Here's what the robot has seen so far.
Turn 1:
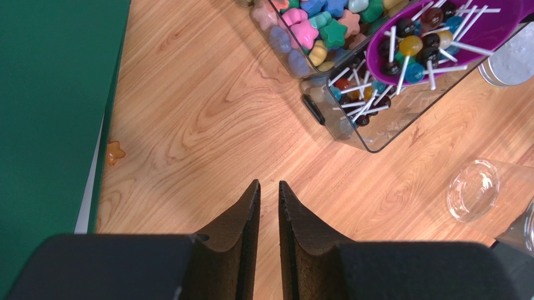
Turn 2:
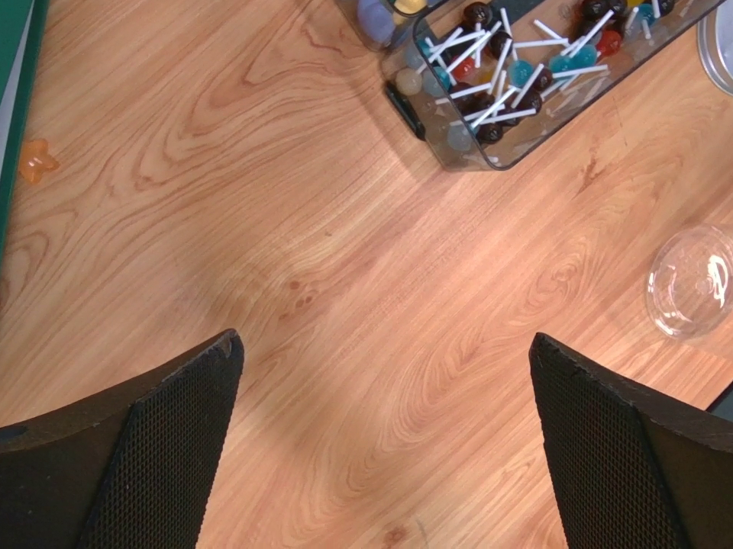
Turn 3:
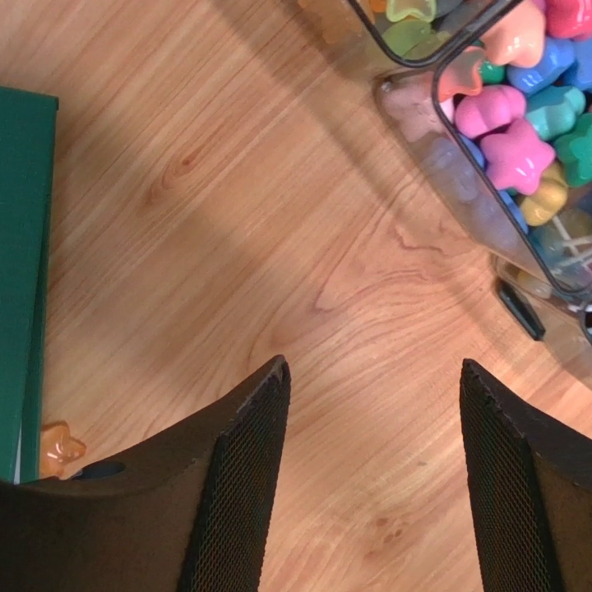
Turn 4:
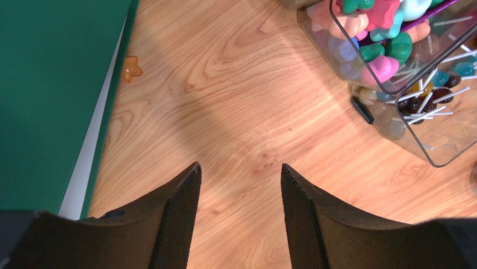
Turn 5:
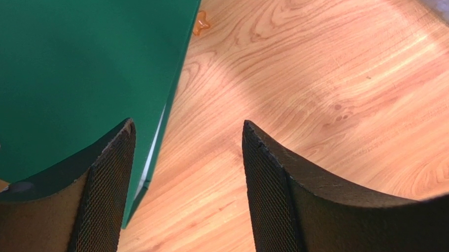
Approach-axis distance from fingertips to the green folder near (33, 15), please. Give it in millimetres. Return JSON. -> {"answer_mm": 112}
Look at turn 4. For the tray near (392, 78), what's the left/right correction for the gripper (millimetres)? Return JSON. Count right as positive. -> {"right_mm": 122}
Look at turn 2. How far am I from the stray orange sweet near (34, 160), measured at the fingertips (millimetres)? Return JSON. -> {"answer_mm": 203}
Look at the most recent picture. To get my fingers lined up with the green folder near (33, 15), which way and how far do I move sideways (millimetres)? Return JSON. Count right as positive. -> {"right_mm": -118}
